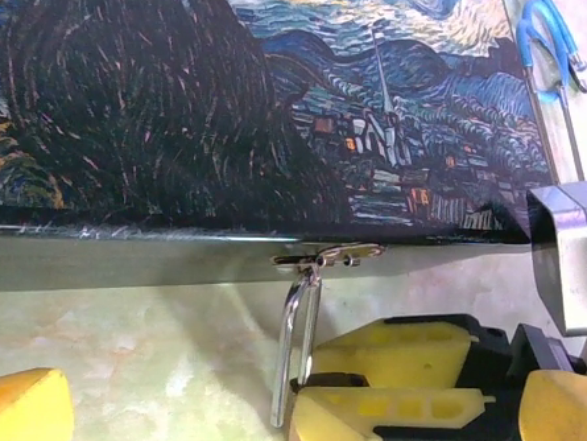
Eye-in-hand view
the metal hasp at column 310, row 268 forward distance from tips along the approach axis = 6 centimeters
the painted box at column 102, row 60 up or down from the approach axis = up
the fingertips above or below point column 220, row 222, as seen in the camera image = below
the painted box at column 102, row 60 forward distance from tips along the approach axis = 3 centimeters
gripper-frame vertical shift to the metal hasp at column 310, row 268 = 2 centimeters down
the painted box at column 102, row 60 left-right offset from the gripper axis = 4 centimeters left
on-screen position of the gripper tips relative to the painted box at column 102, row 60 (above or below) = below
